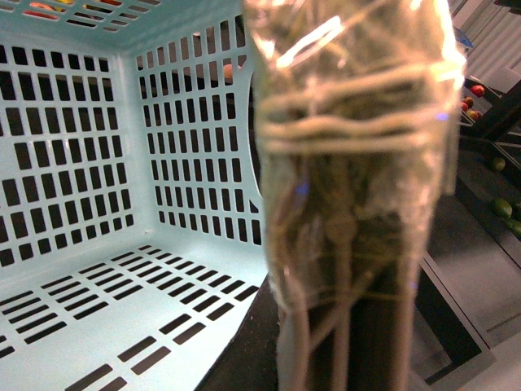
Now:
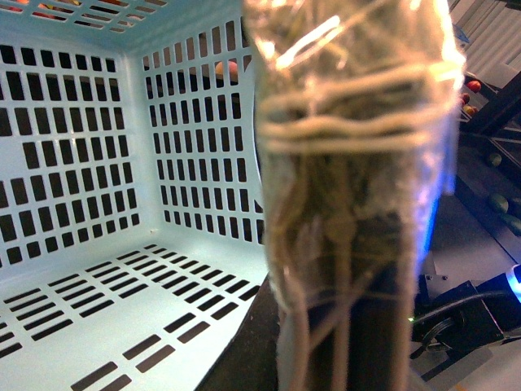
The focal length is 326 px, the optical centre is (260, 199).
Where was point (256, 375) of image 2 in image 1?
on the gripper
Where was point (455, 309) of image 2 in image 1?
moved
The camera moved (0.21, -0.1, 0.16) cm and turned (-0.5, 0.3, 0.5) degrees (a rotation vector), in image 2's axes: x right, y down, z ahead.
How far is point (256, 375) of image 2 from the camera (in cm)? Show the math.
Match in image 1: it moves with the camera, so can't triangulate
Depth ≈ 5.6 cm
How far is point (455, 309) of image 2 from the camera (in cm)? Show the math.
Match in image 1: it moved, so can't triangulate
Depth ≈ 33.7 cm
